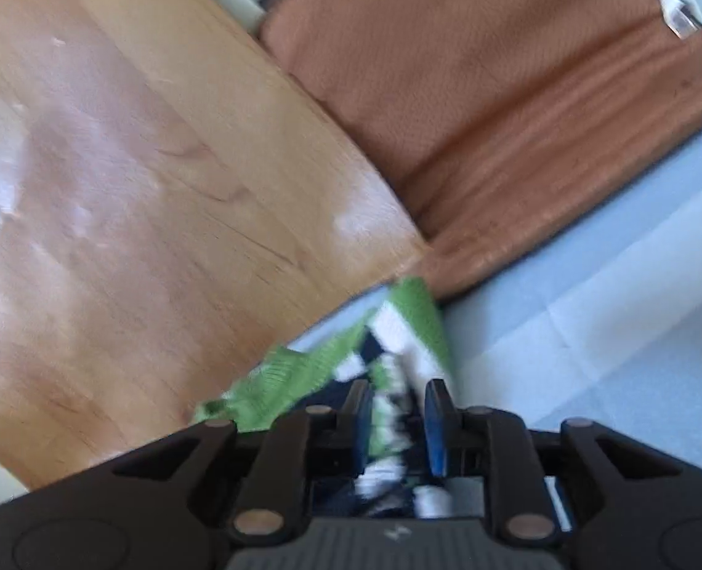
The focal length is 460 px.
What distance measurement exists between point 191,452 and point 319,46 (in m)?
0.277

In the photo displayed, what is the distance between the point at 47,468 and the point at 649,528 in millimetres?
646

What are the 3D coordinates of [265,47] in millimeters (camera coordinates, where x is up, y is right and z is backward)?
(167, -64, -291)

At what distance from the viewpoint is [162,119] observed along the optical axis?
1.015 feet

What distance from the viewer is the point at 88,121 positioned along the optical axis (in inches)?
12.04

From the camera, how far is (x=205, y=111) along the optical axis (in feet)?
1.008

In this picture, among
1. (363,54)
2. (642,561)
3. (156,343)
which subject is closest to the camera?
(642,561)

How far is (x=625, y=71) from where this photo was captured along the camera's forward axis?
11.02 inches

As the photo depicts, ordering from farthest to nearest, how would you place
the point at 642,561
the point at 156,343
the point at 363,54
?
the point at 156,343 > the point at 363,54 > the point at 642,561

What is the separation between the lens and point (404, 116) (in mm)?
298

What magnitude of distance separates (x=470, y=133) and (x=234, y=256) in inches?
8.05

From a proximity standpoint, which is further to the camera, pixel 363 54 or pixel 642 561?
pixel 363 54

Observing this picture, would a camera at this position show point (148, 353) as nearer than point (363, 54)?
No

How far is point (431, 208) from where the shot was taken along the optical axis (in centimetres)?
32.9

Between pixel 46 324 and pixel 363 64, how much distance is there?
0.378 meters

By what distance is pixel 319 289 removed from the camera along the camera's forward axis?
1.216 feet

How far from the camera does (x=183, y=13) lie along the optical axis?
0.274 m

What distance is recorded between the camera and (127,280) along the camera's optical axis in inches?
14.53

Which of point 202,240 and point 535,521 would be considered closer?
point 535,521

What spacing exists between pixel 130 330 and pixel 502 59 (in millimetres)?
383

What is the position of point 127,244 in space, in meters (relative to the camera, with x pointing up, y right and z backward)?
(0.033, -0.190, -0.354)

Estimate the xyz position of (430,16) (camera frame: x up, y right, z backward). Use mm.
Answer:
(181, 50, -268)

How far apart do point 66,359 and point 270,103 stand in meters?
0.327
